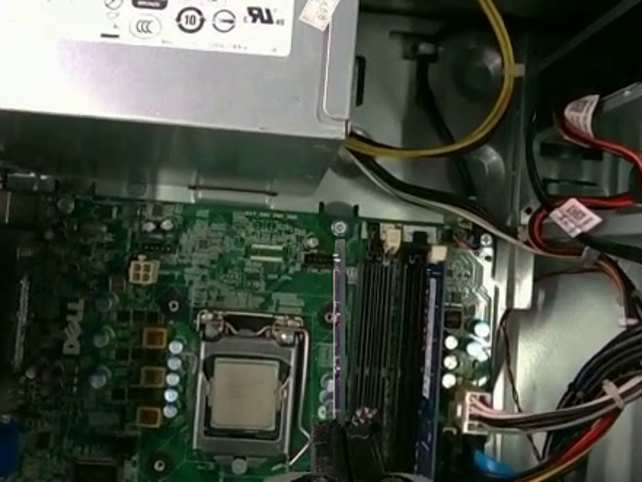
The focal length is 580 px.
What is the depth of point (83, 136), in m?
0.168
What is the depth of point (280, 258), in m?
0.282
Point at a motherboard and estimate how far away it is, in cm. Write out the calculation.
Location: (188, 340)
Opposite edges: (16, 374), (440, 402)
Apparent size = sqrt((440 - 16)**2 + (402 - 374)**2) = 425 px
Real size ~ 19.9 cm
Distance = focal length * real size / apparent size = 580 * 19.9 / 425 = 27.2 cm
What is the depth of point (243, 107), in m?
0.142
